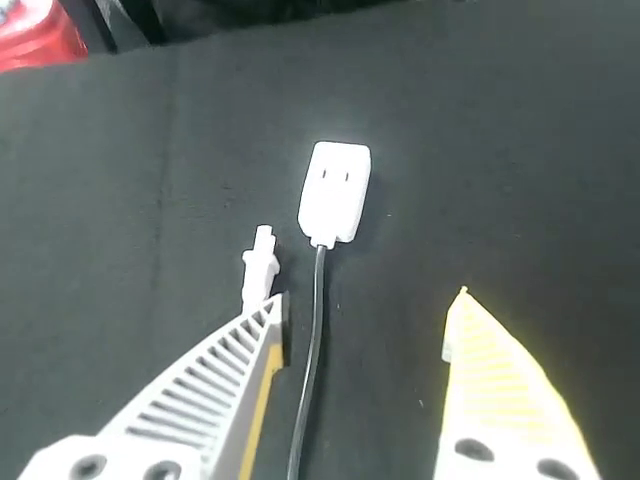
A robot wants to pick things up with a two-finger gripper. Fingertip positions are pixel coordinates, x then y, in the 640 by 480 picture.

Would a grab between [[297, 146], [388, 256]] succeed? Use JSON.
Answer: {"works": true}

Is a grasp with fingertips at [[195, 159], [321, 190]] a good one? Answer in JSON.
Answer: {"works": false, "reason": "finger_hits_object"}

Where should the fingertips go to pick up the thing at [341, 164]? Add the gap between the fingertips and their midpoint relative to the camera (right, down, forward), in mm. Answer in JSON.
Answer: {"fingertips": [[282, 213], [380, 228]], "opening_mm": 52, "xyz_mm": [11, -6, 237]}

